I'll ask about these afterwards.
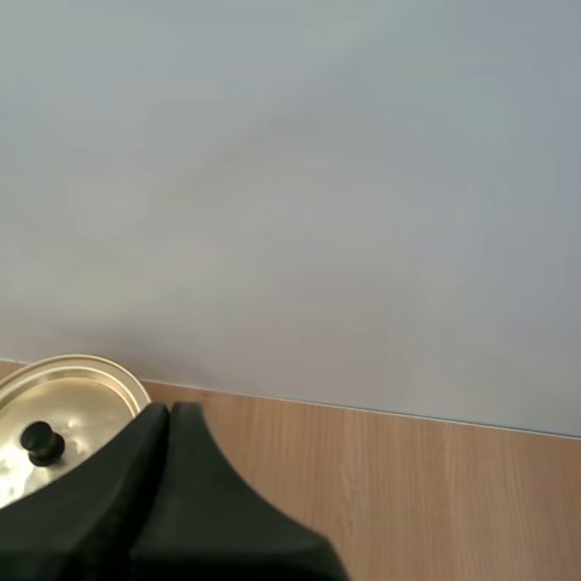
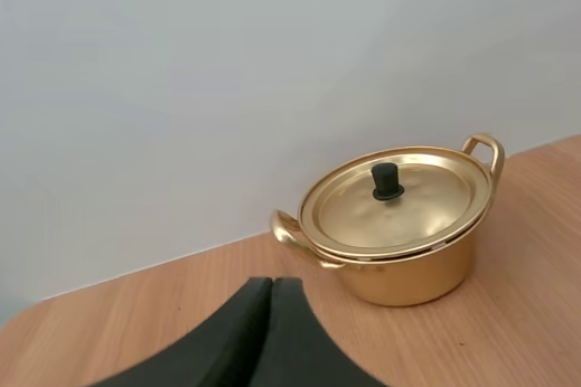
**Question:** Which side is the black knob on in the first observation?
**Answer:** left

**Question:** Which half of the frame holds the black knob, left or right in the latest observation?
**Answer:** right

